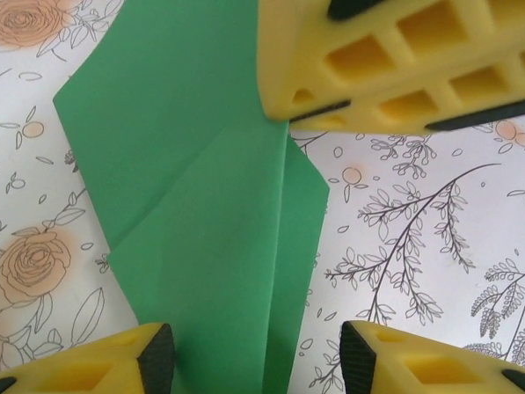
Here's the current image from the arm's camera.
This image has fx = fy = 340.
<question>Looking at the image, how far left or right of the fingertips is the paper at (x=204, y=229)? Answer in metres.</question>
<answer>Estimate: 0.015 m left.</answer>
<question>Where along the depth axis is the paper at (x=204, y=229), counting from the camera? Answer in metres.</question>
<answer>It's roughly 0.101 m from the lens.</answer>
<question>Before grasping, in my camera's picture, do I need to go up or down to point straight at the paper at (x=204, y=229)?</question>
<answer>Up, toward the paper at (x=204, y=229).</answer>
